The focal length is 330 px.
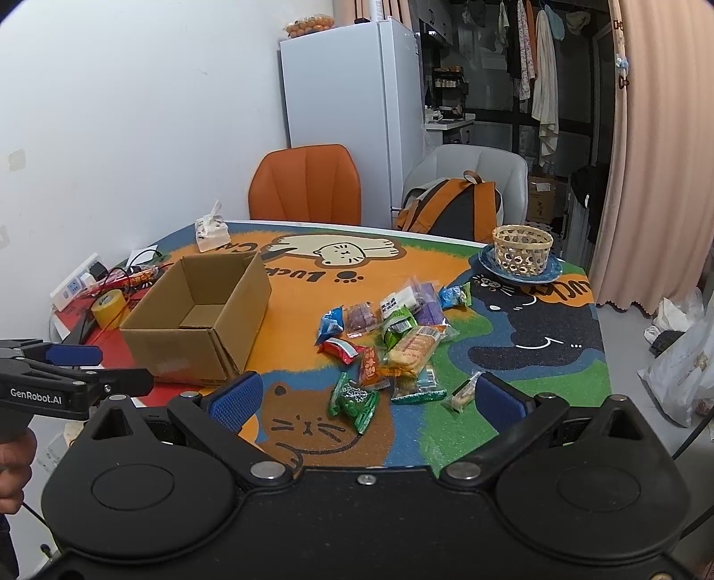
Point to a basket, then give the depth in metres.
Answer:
(522, 248), 0.503 metres

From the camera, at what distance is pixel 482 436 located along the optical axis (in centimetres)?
31.3

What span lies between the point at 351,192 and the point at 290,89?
1.894ft

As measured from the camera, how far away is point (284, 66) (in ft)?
3.940

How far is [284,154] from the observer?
1.324 m

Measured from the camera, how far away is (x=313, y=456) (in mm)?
309

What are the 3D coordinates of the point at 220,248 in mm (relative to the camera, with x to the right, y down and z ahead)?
(-378, -117, 799)

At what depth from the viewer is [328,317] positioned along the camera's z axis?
1.521 feet

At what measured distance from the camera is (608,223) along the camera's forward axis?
134.0 cm

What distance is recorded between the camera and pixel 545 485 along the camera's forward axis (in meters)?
0.047

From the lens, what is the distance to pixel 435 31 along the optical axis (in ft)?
5.813

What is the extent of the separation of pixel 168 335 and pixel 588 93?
3.551 m

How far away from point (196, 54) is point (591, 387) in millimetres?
1420

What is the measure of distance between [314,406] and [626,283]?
1837 mm

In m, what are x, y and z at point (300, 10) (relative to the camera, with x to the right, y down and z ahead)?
(-0.338, -1.438, 1.208)

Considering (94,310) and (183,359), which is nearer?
(183,359)

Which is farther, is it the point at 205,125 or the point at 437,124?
the point at 437,124

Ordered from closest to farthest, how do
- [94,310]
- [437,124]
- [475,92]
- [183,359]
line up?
[183,359] < [94,310] < [437,124] < [475,92]

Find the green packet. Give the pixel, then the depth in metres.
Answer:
[355,402], 0.333 metres
